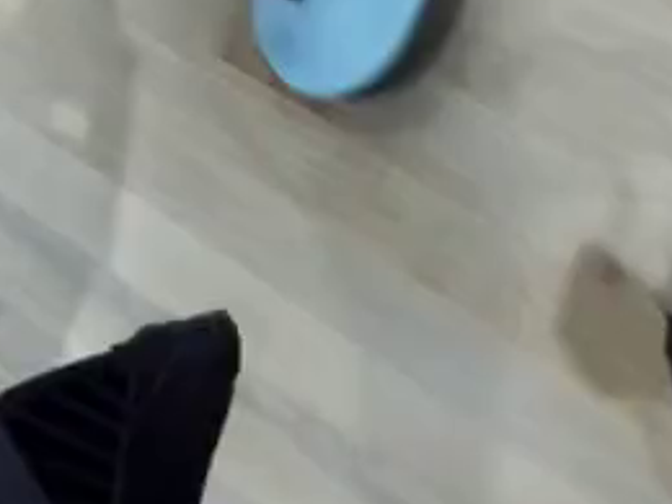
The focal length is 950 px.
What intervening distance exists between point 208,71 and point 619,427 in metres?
0.282

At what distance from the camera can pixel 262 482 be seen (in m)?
0.518

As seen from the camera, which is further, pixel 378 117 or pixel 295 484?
pixel 295 484

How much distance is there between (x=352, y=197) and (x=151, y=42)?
0.147 meters

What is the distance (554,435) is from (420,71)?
18.9 centimetres

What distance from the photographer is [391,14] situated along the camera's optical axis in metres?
0.440

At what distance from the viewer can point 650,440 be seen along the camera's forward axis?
42.2 centimetres

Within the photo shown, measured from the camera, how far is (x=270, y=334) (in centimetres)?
51.1

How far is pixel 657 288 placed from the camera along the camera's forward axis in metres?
0.417

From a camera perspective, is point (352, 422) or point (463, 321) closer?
point (463, 321)

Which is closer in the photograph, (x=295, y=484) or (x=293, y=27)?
(x=293, y=27)

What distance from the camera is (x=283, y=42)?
0.477 metres

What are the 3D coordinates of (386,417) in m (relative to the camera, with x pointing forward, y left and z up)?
(0.482, -0.026, -0.085)

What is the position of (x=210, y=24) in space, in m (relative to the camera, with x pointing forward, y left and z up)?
(0.516, 0.065, 0.121)

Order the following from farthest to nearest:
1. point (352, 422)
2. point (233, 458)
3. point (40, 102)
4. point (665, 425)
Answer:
point (40, 102)
point (233, 458)
point (352, 422)
point (665, 425)

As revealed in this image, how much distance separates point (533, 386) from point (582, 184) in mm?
99

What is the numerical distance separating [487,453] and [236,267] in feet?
0.547

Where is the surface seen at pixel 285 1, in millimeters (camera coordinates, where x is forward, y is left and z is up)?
(477, 24, 124)

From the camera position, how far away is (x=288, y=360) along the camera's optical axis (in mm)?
506

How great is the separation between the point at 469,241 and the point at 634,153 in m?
0.090

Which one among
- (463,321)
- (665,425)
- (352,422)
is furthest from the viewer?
(352,422)

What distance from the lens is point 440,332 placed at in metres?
0.466

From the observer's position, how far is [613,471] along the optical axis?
0.430m
